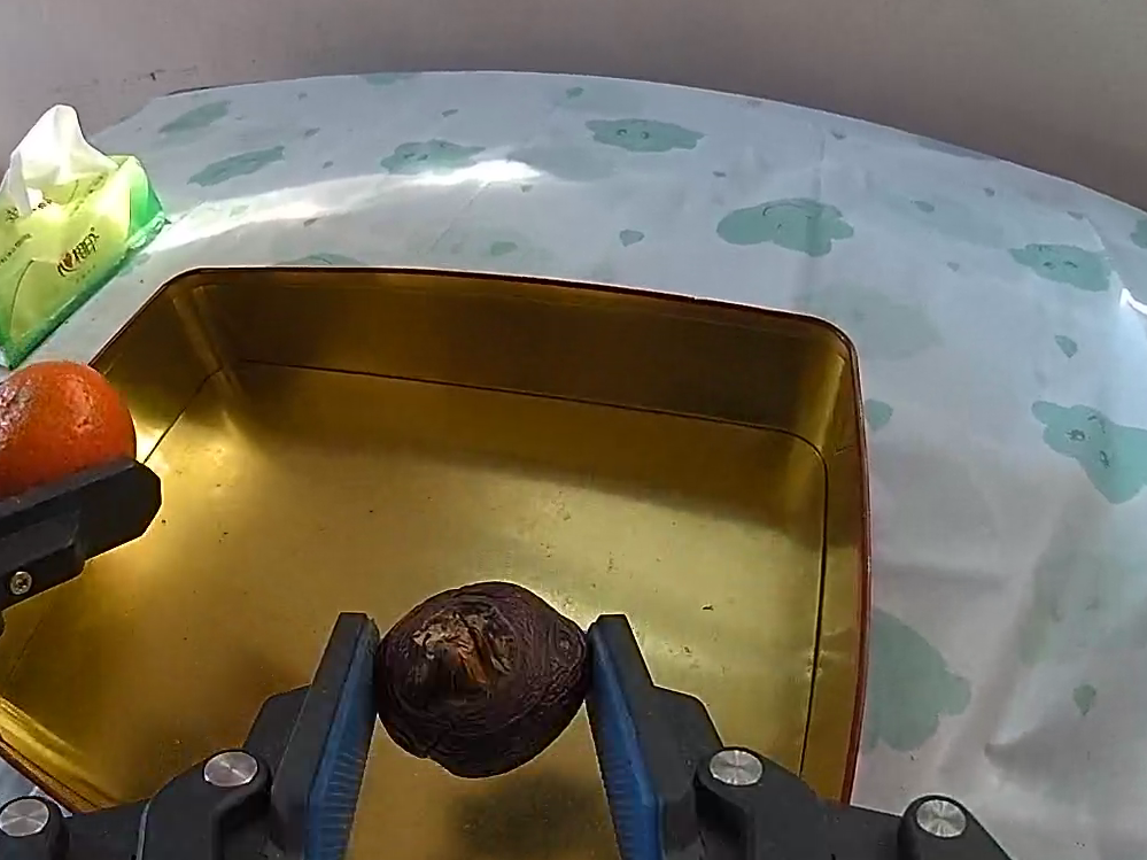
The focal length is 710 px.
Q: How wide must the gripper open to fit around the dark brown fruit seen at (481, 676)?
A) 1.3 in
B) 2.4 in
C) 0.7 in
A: A
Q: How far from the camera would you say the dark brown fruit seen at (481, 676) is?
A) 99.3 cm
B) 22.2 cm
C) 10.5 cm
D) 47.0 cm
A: C
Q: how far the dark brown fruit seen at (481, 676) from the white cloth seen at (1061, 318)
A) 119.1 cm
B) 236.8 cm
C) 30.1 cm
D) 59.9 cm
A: C
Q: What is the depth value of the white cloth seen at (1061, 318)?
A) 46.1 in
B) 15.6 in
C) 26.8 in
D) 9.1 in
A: D
